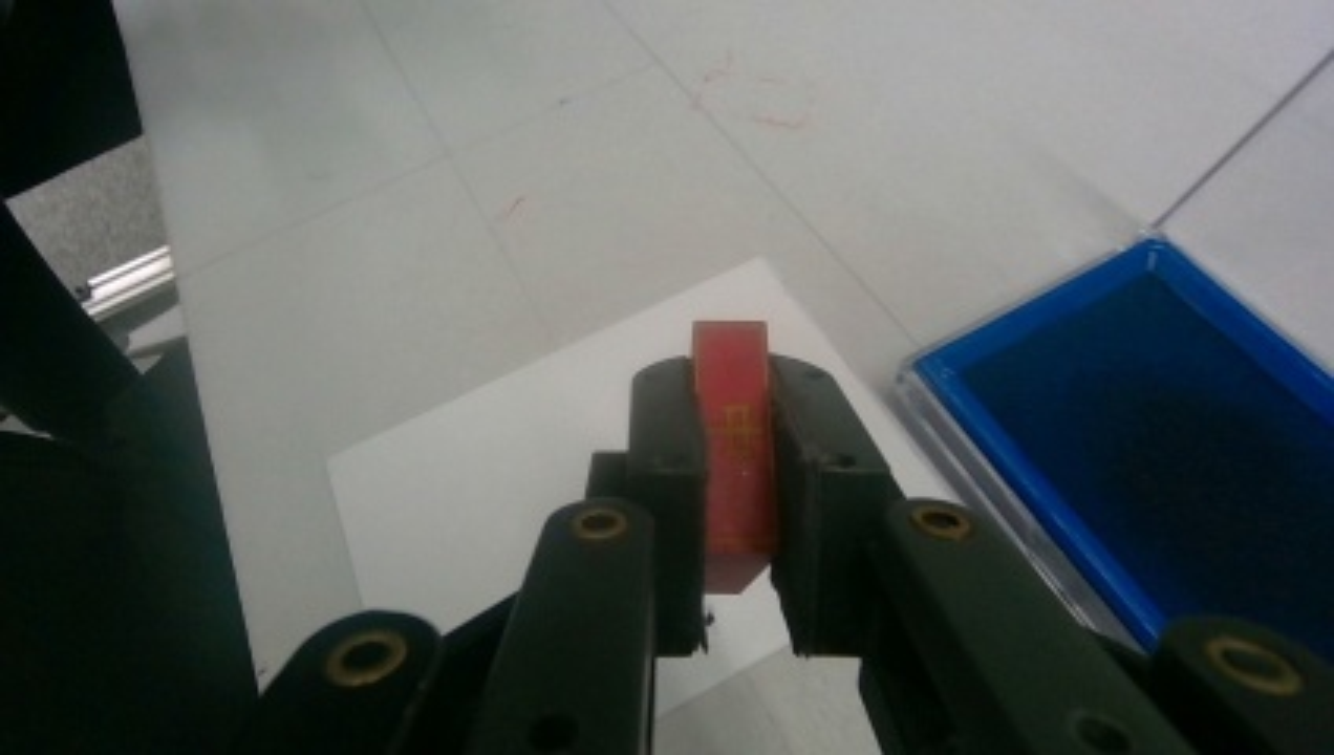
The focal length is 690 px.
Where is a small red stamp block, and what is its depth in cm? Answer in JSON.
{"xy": [731, 451], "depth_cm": 9.2}
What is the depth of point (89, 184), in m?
1.298
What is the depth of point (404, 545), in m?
0.187
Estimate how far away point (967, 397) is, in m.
0.174
